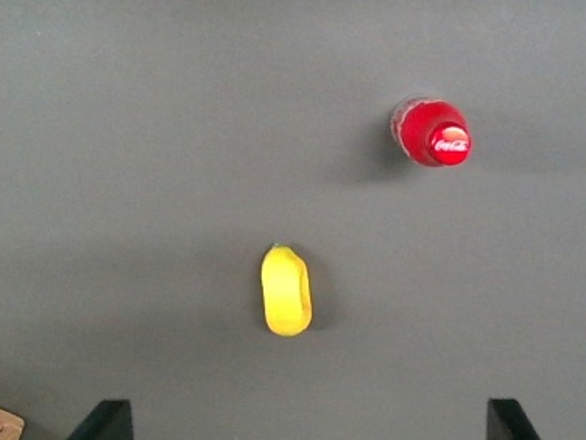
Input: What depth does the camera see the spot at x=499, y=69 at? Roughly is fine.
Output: Around 0.55 meters.
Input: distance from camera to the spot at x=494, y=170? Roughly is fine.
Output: Around 0.58 meters.
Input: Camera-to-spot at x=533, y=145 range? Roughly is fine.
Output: Around 0.57 meters.
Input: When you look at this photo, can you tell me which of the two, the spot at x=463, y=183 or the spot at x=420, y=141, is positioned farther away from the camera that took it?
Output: The spot at x=463, y=183.
